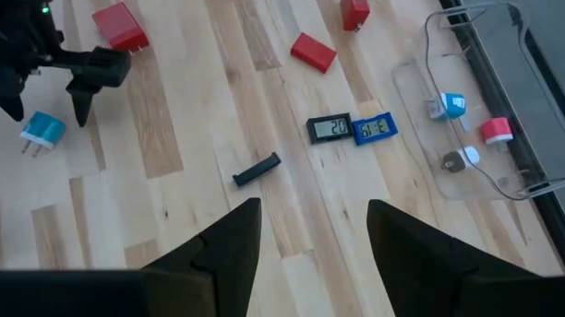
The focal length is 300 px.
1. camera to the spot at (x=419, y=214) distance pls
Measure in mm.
426 millimetres.
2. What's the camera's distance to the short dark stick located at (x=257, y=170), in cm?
37.1 centimetres.
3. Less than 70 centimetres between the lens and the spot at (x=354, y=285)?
Yes.
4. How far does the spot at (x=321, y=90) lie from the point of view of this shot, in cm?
45.0 centimetres.
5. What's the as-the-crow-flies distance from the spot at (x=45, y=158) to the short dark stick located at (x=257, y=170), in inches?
10.3 inches.
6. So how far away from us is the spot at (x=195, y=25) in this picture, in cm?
44.6 centimetres.
